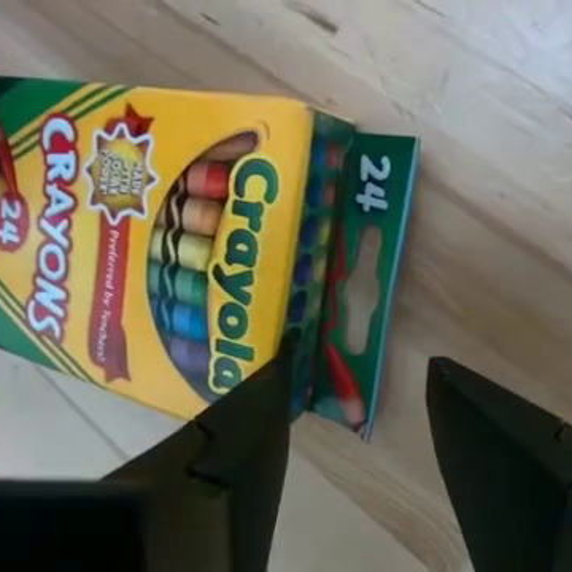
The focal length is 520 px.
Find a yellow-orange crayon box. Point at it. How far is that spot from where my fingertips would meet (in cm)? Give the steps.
Where the fingertips would meet: pixel (360, 376), depth ≈ 10.9 cm
Yellow-orange crayon box: pixel (156, 200), depth ≈ 11.3 cm
Ahead = object depth - fingertip depth = 11.3 - 10.9 = 0.4 cm
Right of the fingertips ≈ -4.4 cm
Down from the fingertips ≈ -3.8 cm
Total distance = √(ahead² + right² + down²) = √(0.4² + (-4.4)² + (-3.8)²) = 5.8 cm
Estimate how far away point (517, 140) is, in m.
0.105
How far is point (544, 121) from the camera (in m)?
0.102
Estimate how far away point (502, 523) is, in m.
0.072
